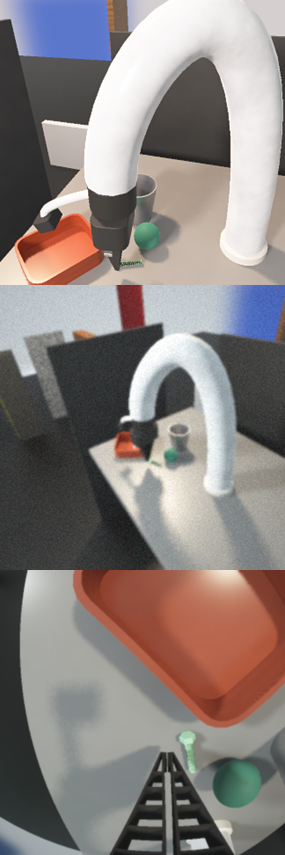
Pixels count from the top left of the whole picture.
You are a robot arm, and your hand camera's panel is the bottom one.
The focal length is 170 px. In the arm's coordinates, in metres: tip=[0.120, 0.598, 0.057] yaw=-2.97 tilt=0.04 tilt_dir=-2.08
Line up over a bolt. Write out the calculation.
Bolt: at (188, 740)
Where the gripper would land: (165, 738)
Error right in the image ≈ 0.019 m
Error up in the image ≈ 0.007 m
Image right, in the arm's axes = (cos(yaw), sin(yaw)) = (cos(-2.97), sin(-2.97)) = (-0.985, -0.171)
Image up, in the arm's axes = (-sin(yaw), cos(yaw)) = (0.171, -0.985)
Move = error right × image right + error up × image up = 0.019 × (-0.985, -0.171) + 0.007 × (0.171, -0.985) = (-0.018, -0.010) m
Goal = tip + move = (0.120, 0.598) + (-0.018, -0.010) = (0.102, 0.588) m
Distance to move = √((-0.018)² + (-0.010)²) = 0.021 m
Lined up before moving (within 0.02 m)? 0.021 ≥ 0.02, so no
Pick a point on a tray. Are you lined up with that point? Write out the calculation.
Tray: at (203, 604)
Where the gripper would land: (165, 738)
Error right in the image ≈ 0.026 m
Error up in the image ≈ 0.116 m
Image right, in the arm's axes = (cos(yaw), sin(yaw)) = (cos(-2.97), sin(-2.97)) = (-0.985, -0.171)
Image up, in the arm's axes = (-sin(yaw), cos(yaw)) = (0.171, -0.985)
Move = error right × image right + error up × image up = 0.026 × (-0.985, -0.171) + 0.116 × (0.171, -0.985) = (-0.006, -0.119) m
Goal = tip + move = (0.120, 0.598) + (-0.006, -0.119) = (0.114, 0.479) m
Distance to move = √((-0.006)² + (-0.119)²) = 0.119 m
Lined up (within 0.02 m)? 0.119 ≥ 0.02, so no
